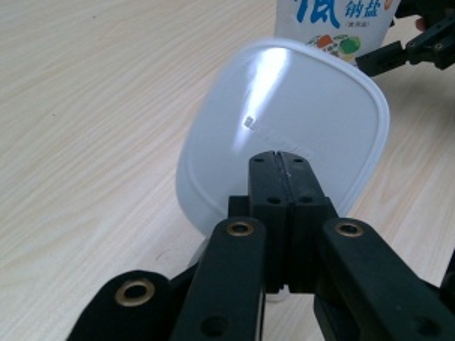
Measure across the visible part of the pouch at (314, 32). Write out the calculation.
True span ~ 9.7 cm
Edges: (275, 32), (386, 32)
Apparent span = 386 - 275 = 111 px
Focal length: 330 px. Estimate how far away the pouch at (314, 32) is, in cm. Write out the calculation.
Distance from the camera = focal length * true span / apparent span = 330 * 9.7 / 111 = 28.8 cm
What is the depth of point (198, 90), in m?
0.348
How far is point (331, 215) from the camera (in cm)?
8.5
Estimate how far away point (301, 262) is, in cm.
8.6
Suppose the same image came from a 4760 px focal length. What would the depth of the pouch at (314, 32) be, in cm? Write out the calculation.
Distance from the camera = focal length * true span / apparent span = 4760 * 9.7 / 111 = 416.0 cm
